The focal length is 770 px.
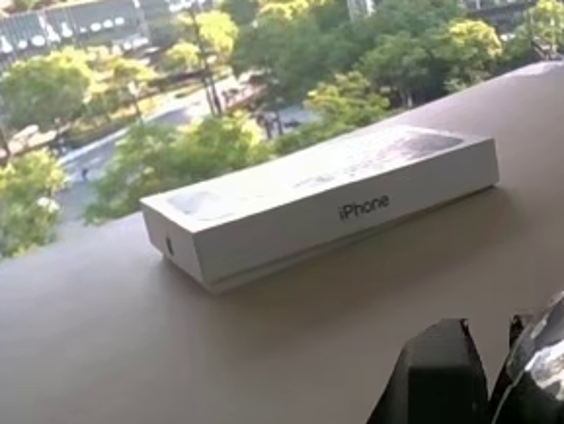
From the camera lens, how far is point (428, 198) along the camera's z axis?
401 millimetres

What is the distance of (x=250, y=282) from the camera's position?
36.4 centimetres

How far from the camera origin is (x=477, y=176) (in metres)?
0.408

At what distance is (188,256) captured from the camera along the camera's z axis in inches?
14.91

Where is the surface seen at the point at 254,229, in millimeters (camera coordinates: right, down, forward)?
(-11, 8, 372)

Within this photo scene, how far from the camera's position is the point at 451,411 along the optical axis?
69 mm

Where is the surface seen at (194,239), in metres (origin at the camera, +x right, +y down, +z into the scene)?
(-0.038, 0.013, 0.367)

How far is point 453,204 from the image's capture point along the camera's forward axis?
0.398 metres

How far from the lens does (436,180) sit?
401 mm

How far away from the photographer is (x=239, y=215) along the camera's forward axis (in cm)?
37.2

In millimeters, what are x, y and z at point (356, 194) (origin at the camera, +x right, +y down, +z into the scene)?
(39, -9, 389)

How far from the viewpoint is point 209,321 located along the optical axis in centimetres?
33.2
